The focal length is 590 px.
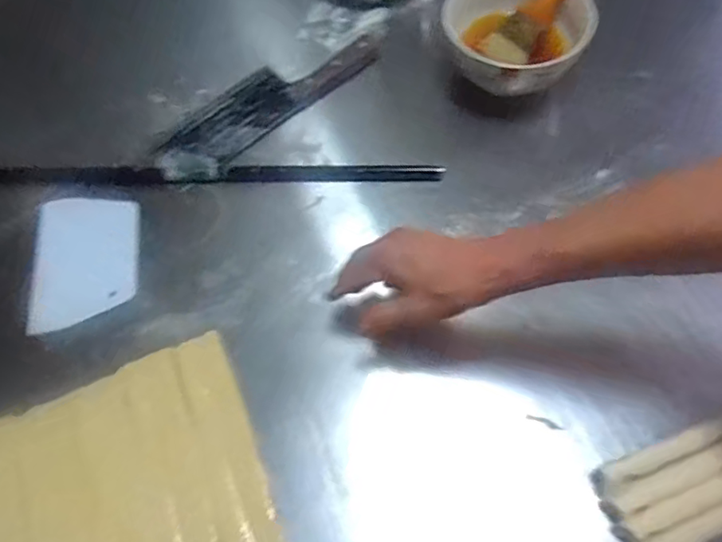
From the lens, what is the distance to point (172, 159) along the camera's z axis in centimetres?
64.1

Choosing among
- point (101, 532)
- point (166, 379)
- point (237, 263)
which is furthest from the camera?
point (237, 263)

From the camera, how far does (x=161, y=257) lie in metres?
0.598

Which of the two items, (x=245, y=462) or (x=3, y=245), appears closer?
(x=245, y=462)

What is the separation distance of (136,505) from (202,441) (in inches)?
2.83

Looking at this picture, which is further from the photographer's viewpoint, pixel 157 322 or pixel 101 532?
pixel 157 322

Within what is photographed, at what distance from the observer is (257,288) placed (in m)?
0.582

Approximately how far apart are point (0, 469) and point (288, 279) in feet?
0.986

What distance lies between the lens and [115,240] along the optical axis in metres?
0.605

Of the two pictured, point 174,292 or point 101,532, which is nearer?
point 101,532

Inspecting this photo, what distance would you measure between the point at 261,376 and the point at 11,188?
1.174ft

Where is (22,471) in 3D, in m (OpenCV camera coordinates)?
(-0.292, 0.173, 0.509)

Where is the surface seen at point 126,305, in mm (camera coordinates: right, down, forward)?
(-229, 34, 576)

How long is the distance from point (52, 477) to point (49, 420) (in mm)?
51

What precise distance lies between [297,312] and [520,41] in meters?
0.393

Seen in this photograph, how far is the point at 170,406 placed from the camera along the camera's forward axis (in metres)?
0.527

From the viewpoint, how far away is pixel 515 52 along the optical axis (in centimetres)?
66.5

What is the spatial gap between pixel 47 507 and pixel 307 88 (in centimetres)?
48.8

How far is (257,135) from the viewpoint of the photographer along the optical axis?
0.662 meters

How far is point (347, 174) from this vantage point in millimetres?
629

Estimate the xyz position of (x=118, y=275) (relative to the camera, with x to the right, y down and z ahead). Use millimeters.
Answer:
(-242, 4, 589)

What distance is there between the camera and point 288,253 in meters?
0.603

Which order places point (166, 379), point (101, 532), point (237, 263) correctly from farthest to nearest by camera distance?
point (237, 263) > point (166, 379) > point (101, 532)
